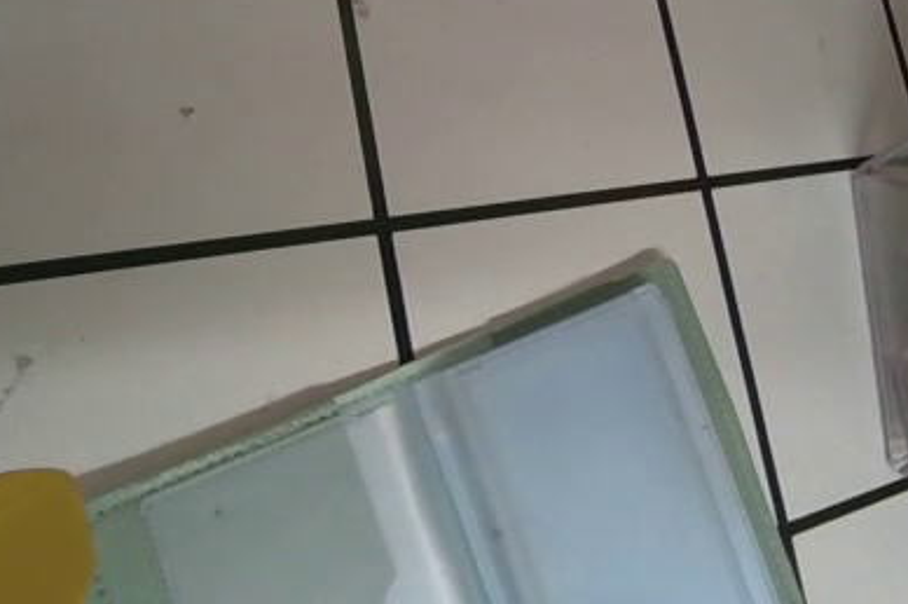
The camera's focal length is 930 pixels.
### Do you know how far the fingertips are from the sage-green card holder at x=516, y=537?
~5.2 inches

